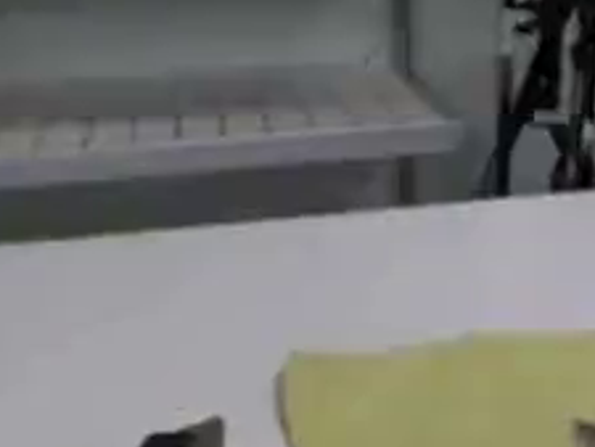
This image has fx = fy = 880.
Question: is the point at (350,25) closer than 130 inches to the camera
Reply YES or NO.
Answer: YES.

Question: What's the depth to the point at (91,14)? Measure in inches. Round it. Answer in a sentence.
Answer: The point at (91,14) has a depth from the camera of 54 inches.

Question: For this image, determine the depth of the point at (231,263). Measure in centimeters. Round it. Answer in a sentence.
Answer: The estimated depth of the point at (231,263) from the camera is 59 centimeters.

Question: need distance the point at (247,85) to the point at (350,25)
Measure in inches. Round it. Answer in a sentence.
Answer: The distance from the point at (247,85) to the point at (350,25) is 9 inches.

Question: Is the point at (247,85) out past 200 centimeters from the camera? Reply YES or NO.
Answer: NO.

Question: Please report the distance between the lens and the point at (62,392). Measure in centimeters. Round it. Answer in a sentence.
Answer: The point at (62,392) appears at a camera distance of 45 centimeters.

